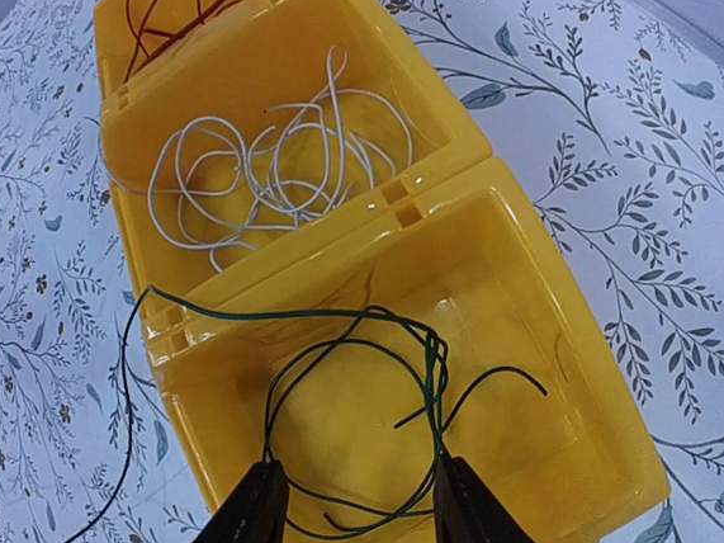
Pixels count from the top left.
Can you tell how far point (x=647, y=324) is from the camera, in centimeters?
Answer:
Depth: 17.2 cm.
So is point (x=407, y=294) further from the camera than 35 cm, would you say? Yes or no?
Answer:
No
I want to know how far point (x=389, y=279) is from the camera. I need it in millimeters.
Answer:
Its depth is about 163 mm.
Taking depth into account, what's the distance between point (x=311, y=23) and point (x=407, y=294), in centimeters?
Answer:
Straight line: 13.5 cm.
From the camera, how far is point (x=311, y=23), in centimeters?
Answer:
Close to 17.7 cm.
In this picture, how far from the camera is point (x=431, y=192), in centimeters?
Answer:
12.9 cm or so.
